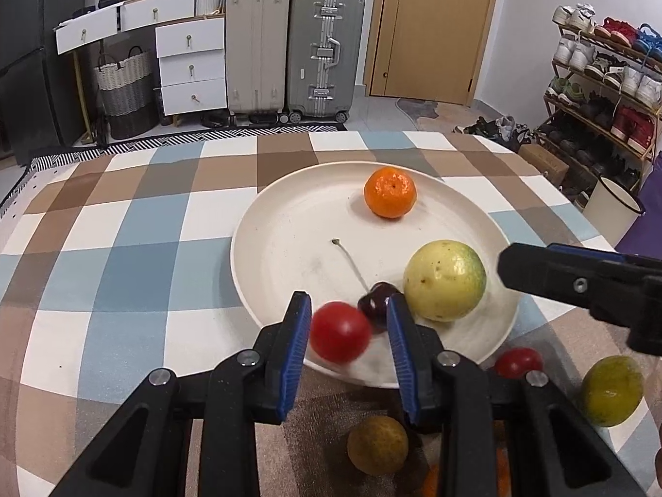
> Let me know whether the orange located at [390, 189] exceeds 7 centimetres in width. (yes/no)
no
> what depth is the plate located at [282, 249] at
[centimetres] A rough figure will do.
23
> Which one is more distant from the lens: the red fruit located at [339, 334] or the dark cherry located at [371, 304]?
dark cherry
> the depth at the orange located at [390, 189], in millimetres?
253
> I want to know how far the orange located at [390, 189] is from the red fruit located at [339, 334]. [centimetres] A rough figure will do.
14
